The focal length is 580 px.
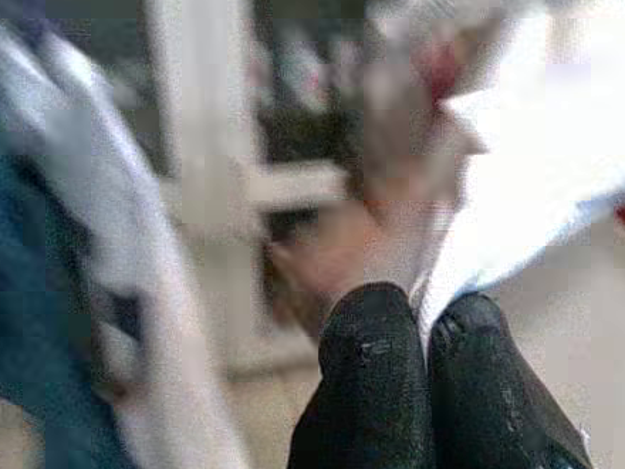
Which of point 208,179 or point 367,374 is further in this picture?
point 208,179

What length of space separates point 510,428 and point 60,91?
355 mm

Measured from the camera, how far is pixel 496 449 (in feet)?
0.191

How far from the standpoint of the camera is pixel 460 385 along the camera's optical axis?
0.068 metres

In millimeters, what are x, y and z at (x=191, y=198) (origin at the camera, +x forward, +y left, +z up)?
(942, 192, 56)

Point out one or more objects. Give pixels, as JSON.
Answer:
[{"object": "white garment", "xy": [593, 111]}]

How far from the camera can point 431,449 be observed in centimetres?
5.8

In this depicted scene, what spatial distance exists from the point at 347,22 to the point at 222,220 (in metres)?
0.377

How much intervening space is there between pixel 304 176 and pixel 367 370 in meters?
0.929

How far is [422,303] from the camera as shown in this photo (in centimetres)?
8.5

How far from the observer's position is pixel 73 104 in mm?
348

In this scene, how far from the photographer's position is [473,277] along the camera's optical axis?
0.089 m

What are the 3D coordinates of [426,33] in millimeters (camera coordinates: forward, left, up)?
(523, -105, 183)

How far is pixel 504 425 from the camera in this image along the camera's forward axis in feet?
0.195

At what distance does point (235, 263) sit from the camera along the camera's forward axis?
103.6 cm
